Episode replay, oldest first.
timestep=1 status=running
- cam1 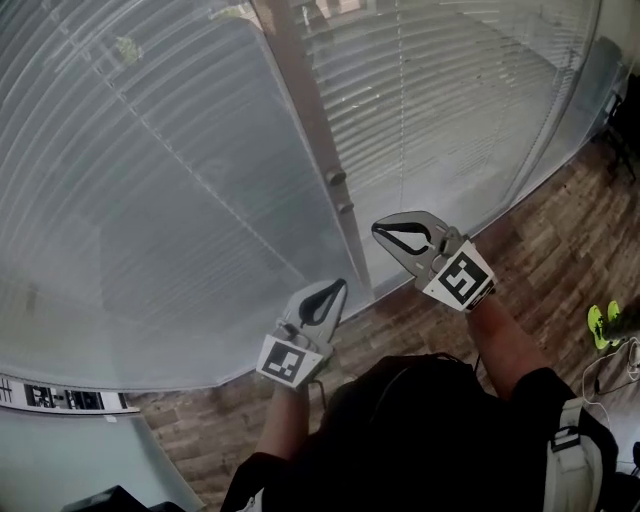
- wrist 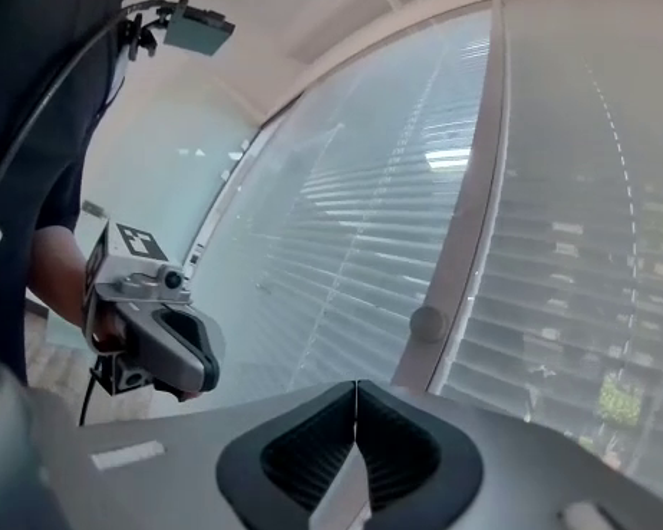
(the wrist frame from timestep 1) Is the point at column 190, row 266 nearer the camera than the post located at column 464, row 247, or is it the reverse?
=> post located at column 464, row 247
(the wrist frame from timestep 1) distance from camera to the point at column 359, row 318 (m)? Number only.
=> 0.247
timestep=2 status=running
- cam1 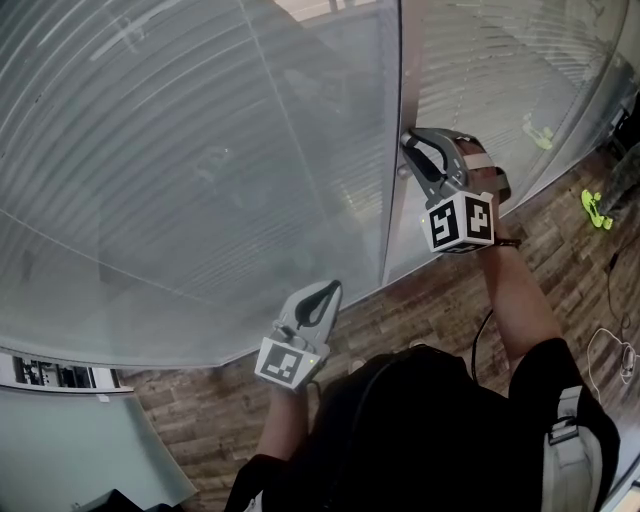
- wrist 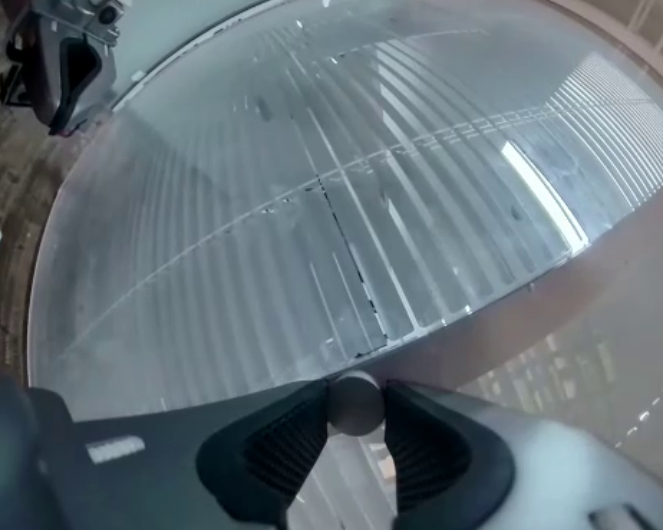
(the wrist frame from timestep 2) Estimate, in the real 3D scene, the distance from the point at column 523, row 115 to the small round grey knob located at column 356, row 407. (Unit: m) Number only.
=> 0.296
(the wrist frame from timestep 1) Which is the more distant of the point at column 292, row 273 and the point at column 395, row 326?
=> point at column 292, row 273
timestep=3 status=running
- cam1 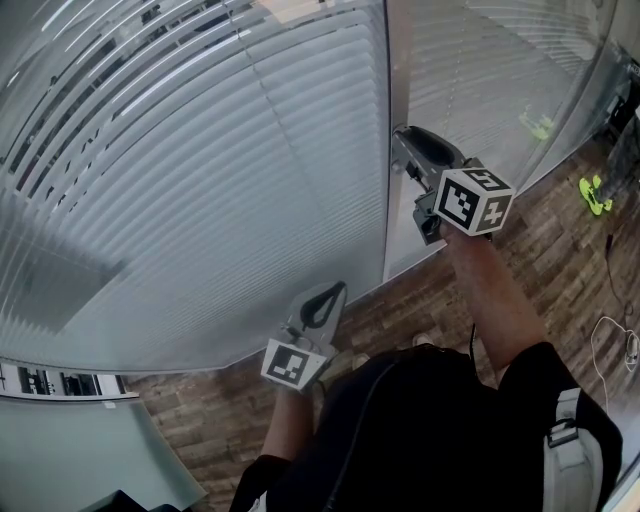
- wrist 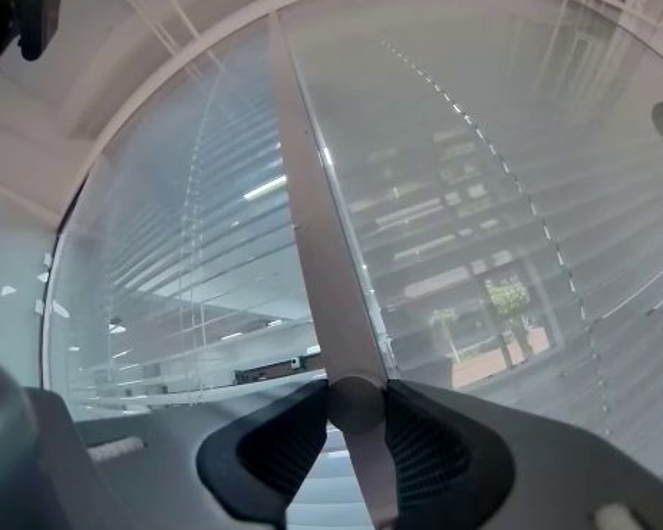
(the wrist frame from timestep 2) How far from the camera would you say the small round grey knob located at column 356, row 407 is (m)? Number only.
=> 0.093
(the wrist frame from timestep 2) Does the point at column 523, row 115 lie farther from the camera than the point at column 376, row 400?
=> yes
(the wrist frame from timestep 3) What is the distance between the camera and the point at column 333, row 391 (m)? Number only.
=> 0.099
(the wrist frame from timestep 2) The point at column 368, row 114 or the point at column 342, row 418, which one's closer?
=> point at column 342, row 418
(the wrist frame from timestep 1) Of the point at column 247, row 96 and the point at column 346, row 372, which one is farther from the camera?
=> point at column 247, row 96
